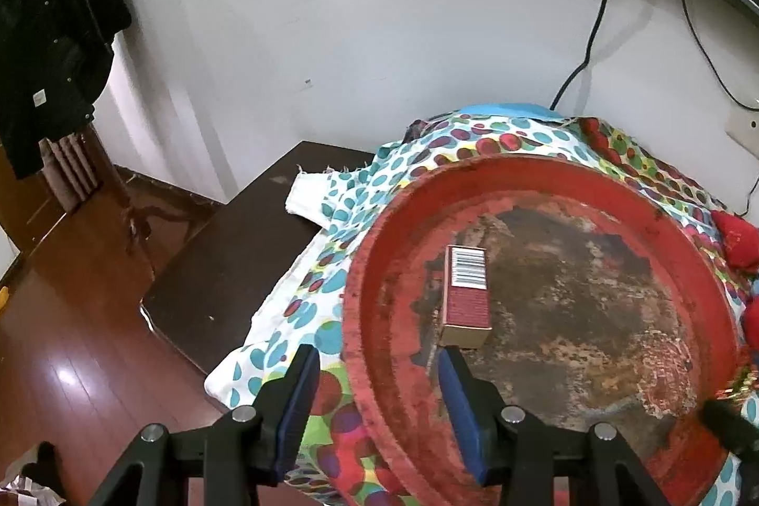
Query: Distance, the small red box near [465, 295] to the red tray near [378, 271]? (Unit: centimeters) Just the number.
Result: 6.4
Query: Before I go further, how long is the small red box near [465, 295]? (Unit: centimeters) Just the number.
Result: 6.7
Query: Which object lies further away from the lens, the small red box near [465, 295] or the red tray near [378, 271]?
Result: red tray
